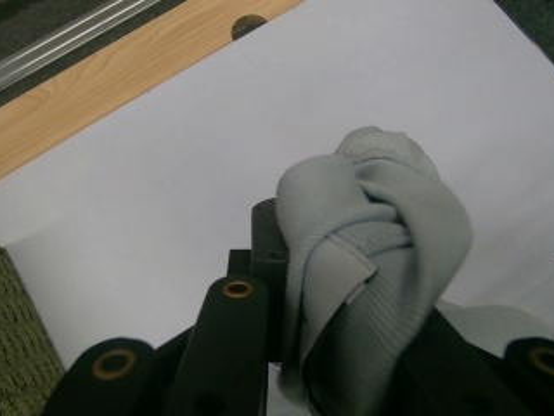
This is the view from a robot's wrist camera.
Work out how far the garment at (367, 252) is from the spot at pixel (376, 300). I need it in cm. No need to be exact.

Approx. 1cm

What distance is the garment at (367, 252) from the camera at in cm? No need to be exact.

Approx. 7cm

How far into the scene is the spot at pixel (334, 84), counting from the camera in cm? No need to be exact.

Approx. 42cm

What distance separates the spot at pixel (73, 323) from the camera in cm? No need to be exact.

Approx. 36cm

